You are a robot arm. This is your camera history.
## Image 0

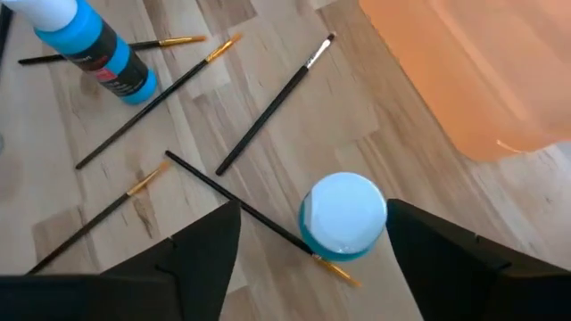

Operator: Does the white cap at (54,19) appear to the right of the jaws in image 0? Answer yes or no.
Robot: No.
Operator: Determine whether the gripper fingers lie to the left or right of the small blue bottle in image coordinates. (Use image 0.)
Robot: right
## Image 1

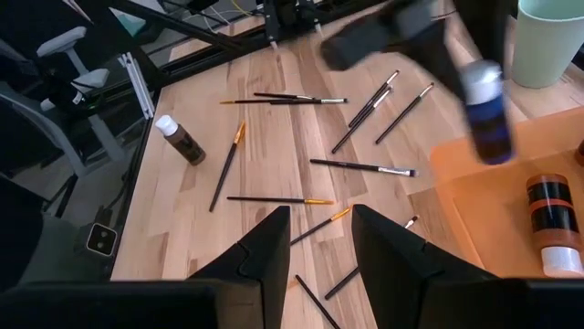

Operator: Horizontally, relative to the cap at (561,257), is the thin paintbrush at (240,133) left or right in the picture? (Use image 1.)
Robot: left
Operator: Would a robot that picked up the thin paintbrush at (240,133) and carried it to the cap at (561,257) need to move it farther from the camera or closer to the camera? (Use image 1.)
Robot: closer
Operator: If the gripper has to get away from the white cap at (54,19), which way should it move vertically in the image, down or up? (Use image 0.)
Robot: down
